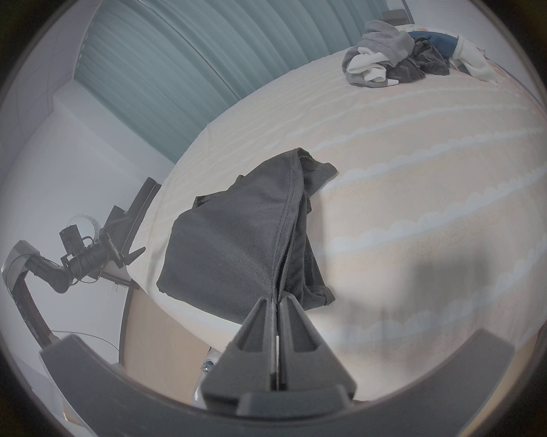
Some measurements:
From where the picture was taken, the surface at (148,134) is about 160.9 cm away.
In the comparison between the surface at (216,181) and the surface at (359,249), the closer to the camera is the surface at (359,249).
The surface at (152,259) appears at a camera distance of 36.8 cm.
